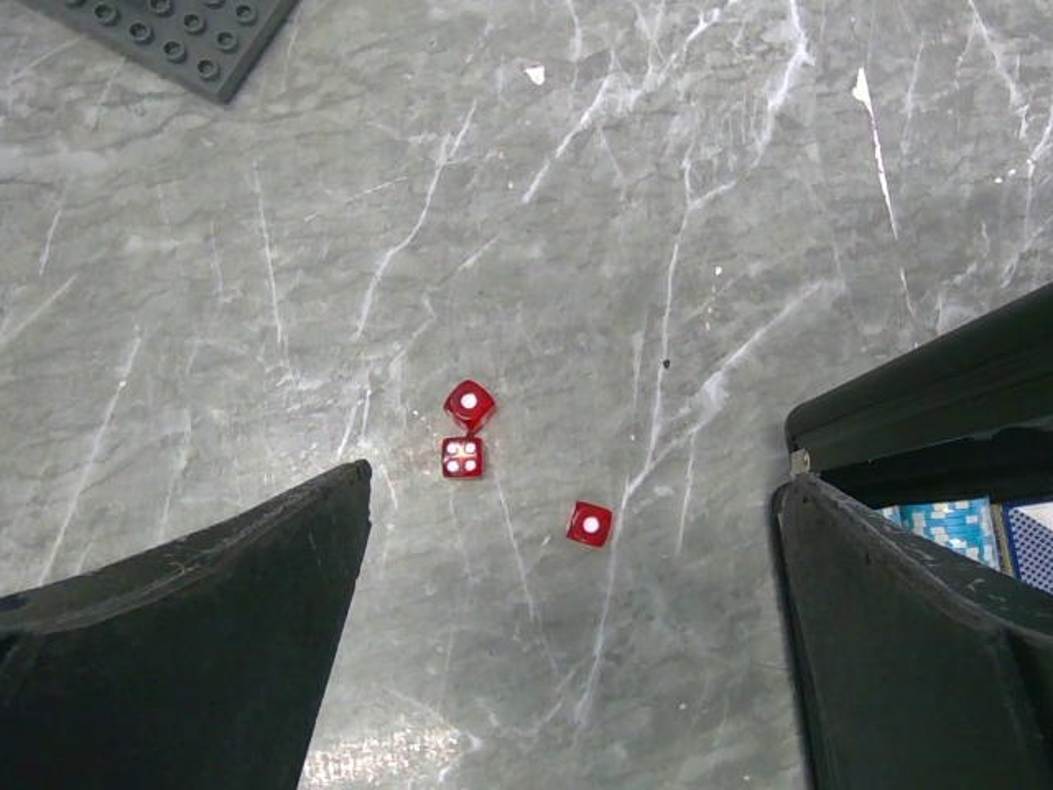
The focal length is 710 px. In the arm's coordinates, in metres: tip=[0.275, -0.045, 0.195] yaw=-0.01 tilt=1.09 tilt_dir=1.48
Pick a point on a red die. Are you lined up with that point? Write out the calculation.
Red die: pixel (588, 530)
Going straight down, the gripper lands at: (529, 513)
Error right in the image ≈ 0.025 m
Error up in the image ≈ -0.009 m
Image right, in the arm's axes = (cos(yaw), sin(yaw)) = (cos(-0.01), sin(-0.01)) = (1.000, -0.010)
Image up, in the arm's axes = (-sin(yaw), cos(yaw)) = (0.010, 1.000)
Move = error right * image right + error up * image up = 0.025 * (1.000, -0.010) + (-0.009) * (0.010, 1.000) = (0.025, -0.009) m
Target = tip + move = (0.275, -0.045) + (0.025, -0.009) = (0.300, -0.054) m
Distance to move = sqrt(0.025^2 + (-0.009)^2) = 0.027 m
Lined up (within 0.02 m)? 0.027 >= 0.02, so no
